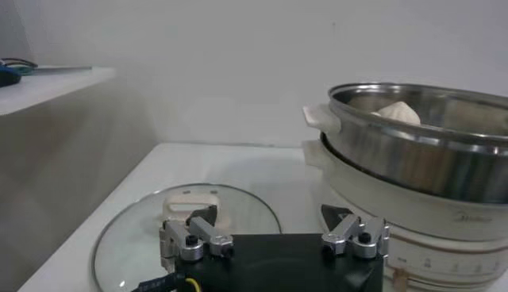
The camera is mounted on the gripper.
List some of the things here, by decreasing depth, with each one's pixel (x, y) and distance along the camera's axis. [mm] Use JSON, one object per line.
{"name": "white shelf", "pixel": [32, 90], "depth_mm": 376}
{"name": "glass pot lid", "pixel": [125, 254], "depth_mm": 376}
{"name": "white electric cooker", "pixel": [436, 243], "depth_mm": 293}

